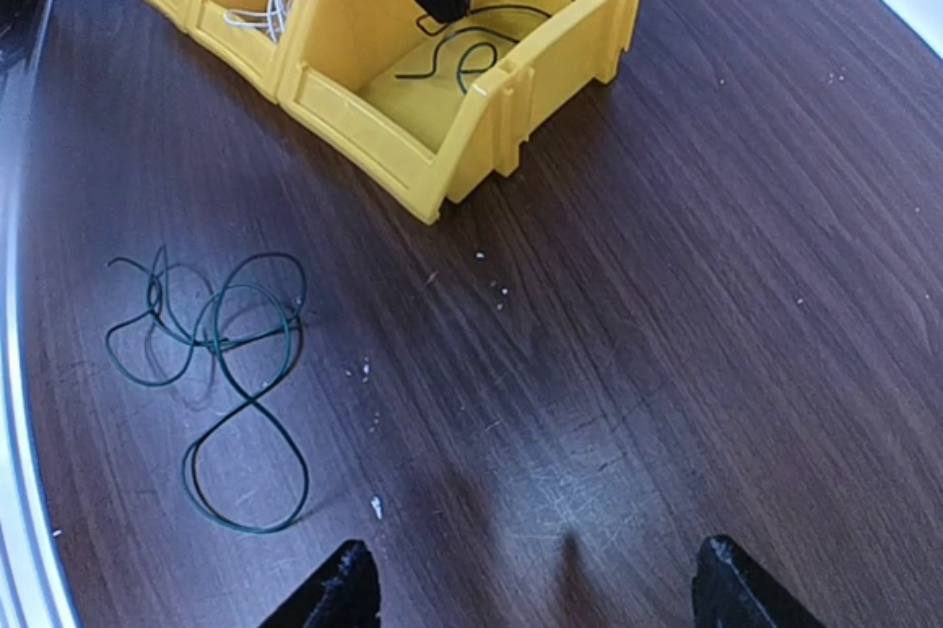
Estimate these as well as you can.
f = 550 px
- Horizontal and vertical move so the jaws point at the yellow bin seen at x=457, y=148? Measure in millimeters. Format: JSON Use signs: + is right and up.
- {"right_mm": -31, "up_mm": 46}
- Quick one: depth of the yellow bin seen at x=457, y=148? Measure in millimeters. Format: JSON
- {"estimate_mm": 221}
